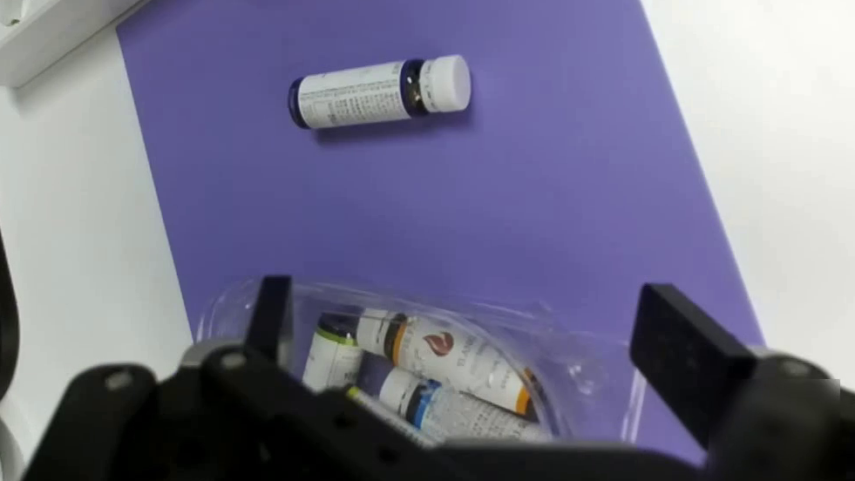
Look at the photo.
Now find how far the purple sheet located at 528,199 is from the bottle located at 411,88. 2.5 inches
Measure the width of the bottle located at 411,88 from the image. 0.9 inches
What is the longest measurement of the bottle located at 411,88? 3.2 inches
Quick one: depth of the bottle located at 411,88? 10.1 inches
